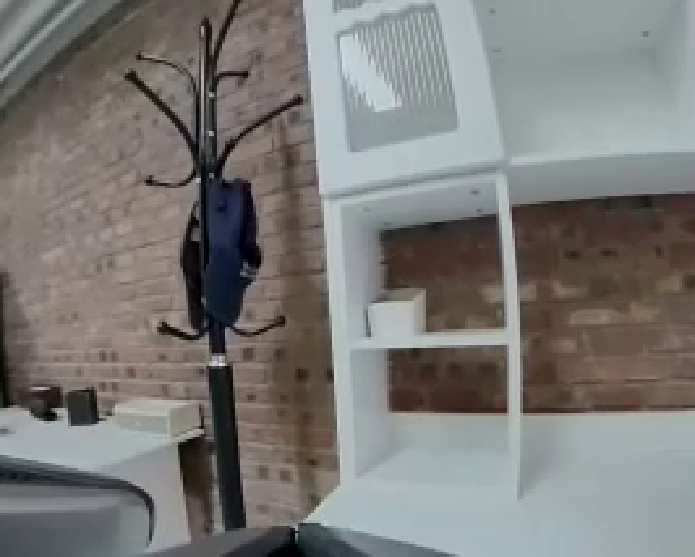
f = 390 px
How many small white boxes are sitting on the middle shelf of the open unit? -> Just one
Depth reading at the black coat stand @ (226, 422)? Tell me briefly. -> Looks like 73.4cm.
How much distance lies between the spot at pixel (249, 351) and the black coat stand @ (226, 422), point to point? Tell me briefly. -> I'd say 38.2cm.
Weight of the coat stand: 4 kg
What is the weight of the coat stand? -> The coat stand weighs 4 kg.
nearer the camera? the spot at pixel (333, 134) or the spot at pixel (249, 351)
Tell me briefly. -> Going with the spot at pixel (333, 134).
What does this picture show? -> It shows a room with a brick wall, a black coat stand with dark blue headwear or fabric hanging on it, a white shelving unit and white work surfaces.
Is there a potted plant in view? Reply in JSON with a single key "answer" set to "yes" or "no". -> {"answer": "no"}
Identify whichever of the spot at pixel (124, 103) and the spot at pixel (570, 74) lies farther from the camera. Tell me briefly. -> The spot at pixel (124, 103), by depth.
